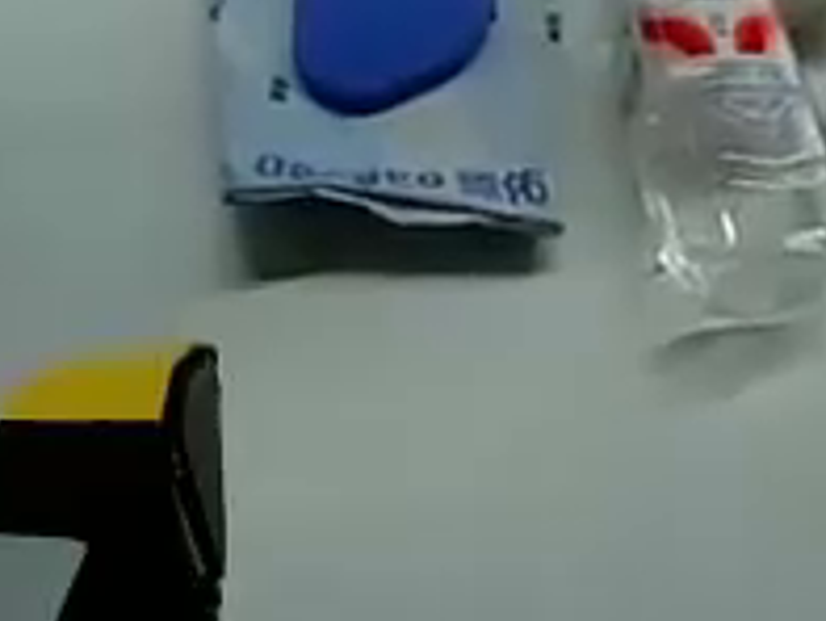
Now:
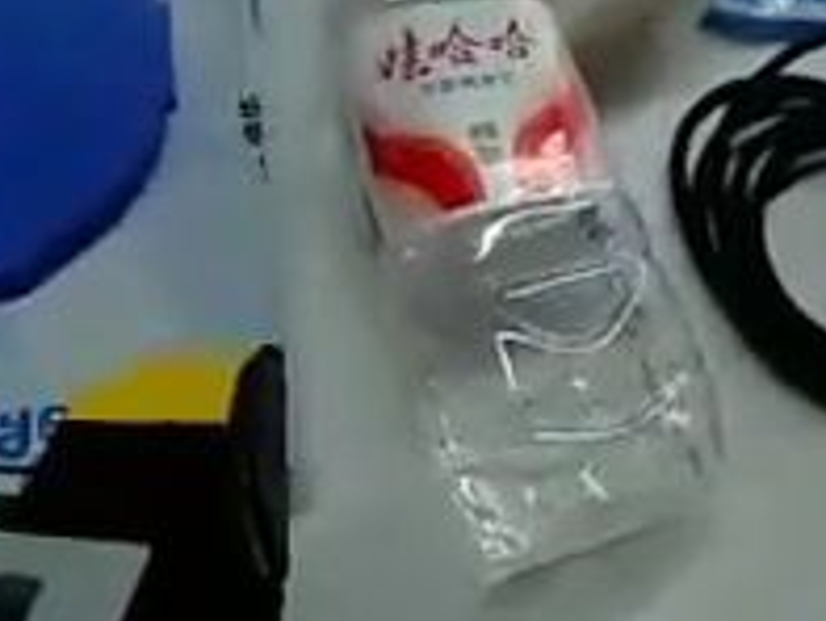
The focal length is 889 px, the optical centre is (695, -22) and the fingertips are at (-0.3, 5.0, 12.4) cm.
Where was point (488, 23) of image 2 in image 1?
out of view
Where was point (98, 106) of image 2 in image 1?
[439, 11]
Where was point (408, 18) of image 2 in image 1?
out of view
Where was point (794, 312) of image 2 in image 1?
out of view
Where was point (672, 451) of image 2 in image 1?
[822, 274]
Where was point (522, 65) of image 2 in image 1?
out of view
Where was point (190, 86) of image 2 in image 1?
[507, 6]
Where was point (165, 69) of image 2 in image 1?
out of view
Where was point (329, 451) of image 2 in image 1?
[571, 240]
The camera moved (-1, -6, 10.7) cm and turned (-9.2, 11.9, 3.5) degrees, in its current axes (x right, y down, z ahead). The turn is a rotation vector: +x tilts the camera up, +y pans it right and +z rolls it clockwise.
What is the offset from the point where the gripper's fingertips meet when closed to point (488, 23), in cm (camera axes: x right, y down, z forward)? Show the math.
Match in image 1: out of view, so can't triangulate
Depth by eye: about 18.4 cm
Right of the camera = (x - centre x) * depth / focal length = (488 - 695) * 18.4 / 889 = -4.3 cm
Down from the camera = (y - centre y) * depth / focal length = (23 - (-22)) * 18.4 / 889 = 0.9 cm
Offset = (right, down, depth) - fingertips = (-4.3, 0.9, 18.4) - (-0.3, 5.0, 12.4) = (-4.0, -4.1, 6.0) cm
Between the fingers? no
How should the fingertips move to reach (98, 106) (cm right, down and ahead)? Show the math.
Match in image 1: (439, 11)
Lens distortion: too large to triangulate
Depth by eye: about 17.4 cm
Right of the camera: about -14.1 cm
Down from the camera: about 3.0 cm
Offset = (right, down, depth) - fingertips = (-14.1, 3.0, 17.4) - (-0.3, 5.0, 12.4) = (-13.8, -2.0, 5.0) cm
Between the fingers? no
